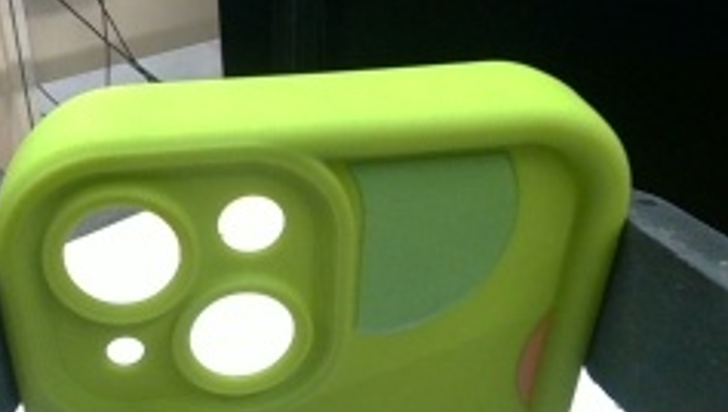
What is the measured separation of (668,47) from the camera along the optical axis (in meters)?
1.085

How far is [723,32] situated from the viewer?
1.032 meters

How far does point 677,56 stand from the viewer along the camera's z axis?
1.082m

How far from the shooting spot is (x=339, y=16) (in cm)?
145.0

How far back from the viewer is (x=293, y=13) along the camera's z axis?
1.413 meters

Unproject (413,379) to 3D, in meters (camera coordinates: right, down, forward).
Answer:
(0.006, 0.024, 0.095)

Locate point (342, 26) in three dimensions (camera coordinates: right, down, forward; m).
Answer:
(-0.051, -0.396, 1.458)

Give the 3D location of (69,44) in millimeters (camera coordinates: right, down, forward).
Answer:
(-744, -408, 1564)

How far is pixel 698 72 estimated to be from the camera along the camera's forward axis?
1072 mm

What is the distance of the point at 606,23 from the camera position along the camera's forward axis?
112.2 centimetres

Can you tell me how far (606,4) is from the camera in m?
1.110

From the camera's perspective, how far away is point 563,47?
3.889 feet
